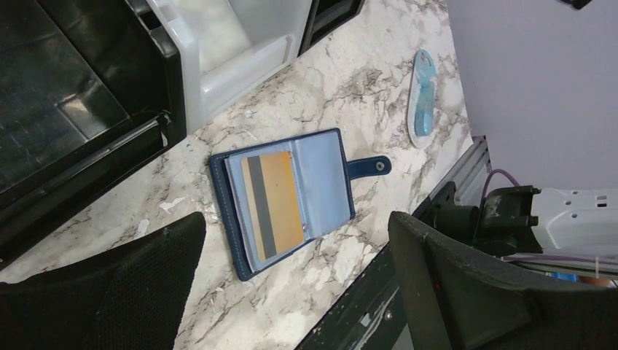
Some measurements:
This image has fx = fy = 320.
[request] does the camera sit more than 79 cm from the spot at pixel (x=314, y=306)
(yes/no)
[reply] No.
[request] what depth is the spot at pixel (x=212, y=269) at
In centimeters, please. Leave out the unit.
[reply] 23.9
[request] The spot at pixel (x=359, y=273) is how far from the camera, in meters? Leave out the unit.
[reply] 0.371
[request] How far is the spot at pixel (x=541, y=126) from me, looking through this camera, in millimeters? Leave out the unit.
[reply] 621
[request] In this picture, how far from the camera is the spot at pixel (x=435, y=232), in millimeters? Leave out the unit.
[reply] 112
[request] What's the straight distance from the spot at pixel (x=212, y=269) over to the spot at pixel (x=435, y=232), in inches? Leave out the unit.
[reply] 7.1
